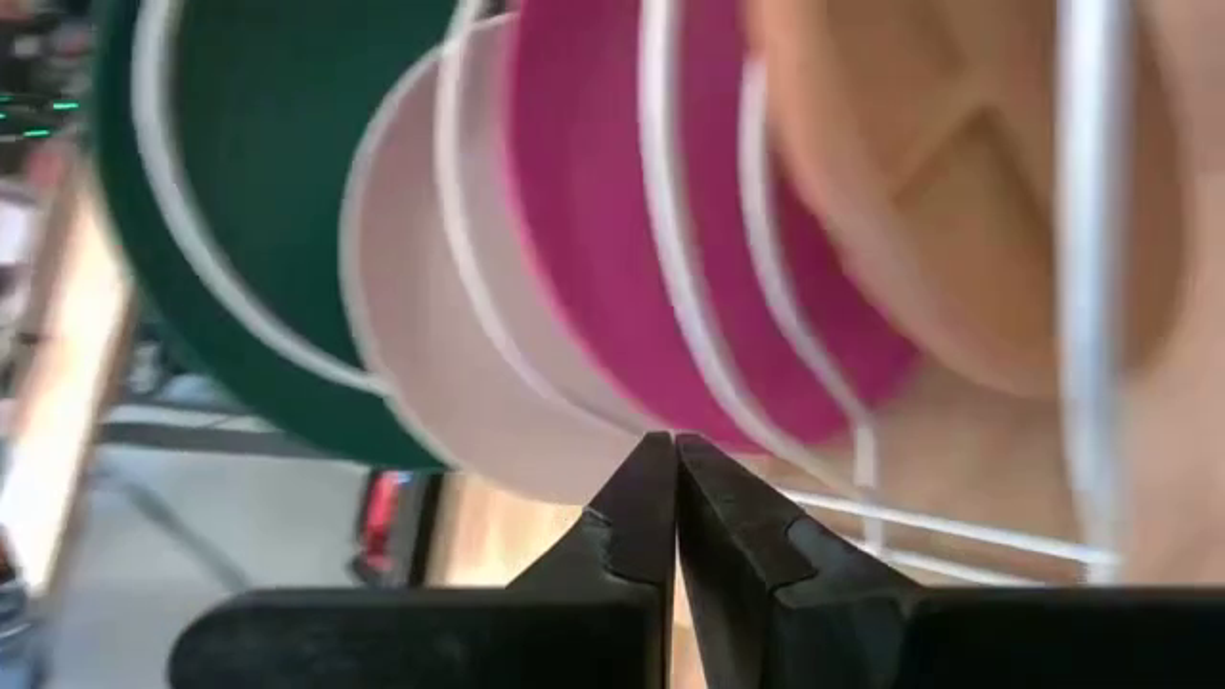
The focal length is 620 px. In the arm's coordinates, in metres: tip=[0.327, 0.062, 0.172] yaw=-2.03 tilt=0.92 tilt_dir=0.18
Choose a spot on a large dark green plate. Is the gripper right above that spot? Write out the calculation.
Large dark green plate: at (320, 50)
Going straight down, the gripper lands at: (925, 518)
Offset right in the image ≈ -0.120 m
Offset up in the image ≈ 0.148 m
Image right, in the arm's axes = (cos(yaw), sin(yaw)) = (cos(-2.03), sin(-2.03)) = (-0.443, -0.896)
Image up, in the arm's axes = (-sin(yaw), cos(yaw)) = (0.896, -0.443)
Move = offset right × image right + offset up × image up = -0.120 × (-0.443, -0.896) + 0.148 × (0.896, -0.443) = (0.186, 0.042) m
Target = tip + move = (0.327, 0.062) + (0.186, 0.042) = (0.513, 0.104) m
Distance to move = √(0.186² + 0.042²) = 0.191 m
Lined up (within 0.02 m)? 0.191 ≥ 0.02, so no
